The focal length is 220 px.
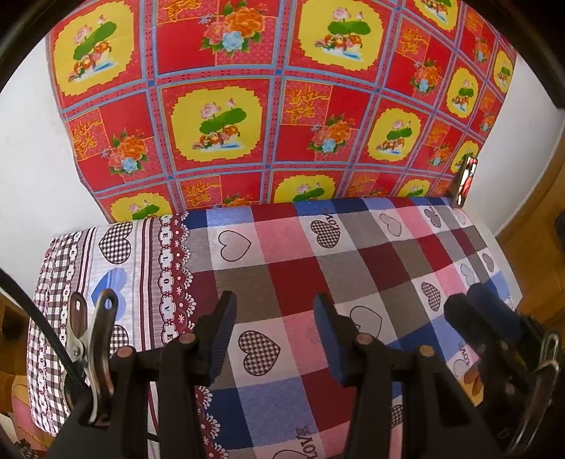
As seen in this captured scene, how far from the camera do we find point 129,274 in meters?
0.27

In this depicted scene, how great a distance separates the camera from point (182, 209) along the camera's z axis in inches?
13.84

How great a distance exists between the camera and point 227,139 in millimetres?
264

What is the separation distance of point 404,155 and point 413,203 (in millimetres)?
131

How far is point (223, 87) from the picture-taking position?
7.90 inches

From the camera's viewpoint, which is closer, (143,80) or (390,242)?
(143,80)

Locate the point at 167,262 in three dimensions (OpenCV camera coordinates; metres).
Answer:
(-0.156, 0.031, 0.291)

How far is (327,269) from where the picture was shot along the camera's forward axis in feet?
1.02

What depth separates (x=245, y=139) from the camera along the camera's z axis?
0.27 m

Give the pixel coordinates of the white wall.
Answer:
(32, 159)

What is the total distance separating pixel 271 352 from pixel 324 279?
0.419 ft

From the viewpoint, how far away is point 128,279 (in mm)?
266

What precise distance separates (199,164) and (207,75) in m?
0.13

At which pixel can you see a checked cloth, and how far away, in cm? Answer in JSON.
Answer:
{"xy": [290, 279], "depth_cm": 29.5}

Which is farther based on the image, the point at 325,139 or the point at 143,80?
the point at 325,139

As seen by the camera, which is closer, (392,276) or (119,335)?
(119,335)

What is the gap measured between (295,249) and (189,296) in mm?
167

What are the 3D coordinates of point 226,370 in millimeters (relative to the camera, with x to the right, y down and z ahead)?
(-54, 150, 216)

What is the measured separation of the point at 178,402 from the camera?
44 millimetres
